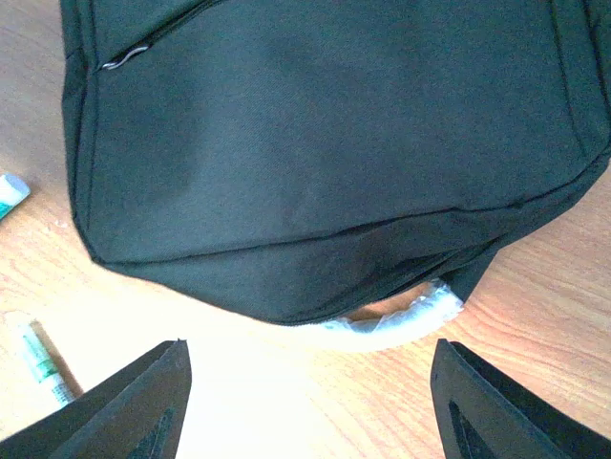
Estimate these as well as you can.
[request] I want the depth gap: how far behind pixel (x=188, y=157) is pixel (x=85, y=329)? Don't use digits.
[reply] seventy-four millimetres
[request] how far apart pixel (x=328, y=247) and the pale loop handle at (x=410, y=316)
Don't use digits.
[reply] seventy-nine millimetres
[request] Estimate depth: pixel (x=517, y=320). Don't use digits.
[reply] two hundred sixteen millimetres
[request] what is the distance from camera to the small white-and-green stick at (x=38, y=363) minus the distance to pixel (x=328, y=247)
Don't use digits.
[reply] seventy-six millimetres
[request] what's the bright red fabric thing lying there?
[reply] the fabric thing is actually very dark, close to black, and looks like a pouch or bag.
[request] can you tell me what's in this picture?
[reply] a dark fabric pouch-like item with a pale curved strip by its lower edge lies on a wood-look surface, with two green and white objects to the left and two dark gripper fingers at the bottom.
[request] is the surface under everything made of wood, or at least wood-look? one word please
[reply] yes
